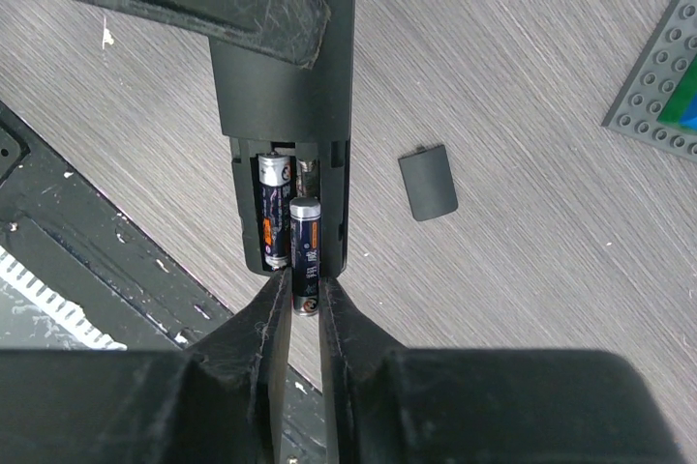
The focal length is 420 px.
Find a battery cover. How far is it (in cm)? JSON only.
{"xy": [425, 164], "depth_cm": 33.7}
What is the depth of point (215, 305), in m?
0.385
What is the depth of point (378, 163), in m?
0.344
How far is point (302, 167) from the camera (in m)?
0.128
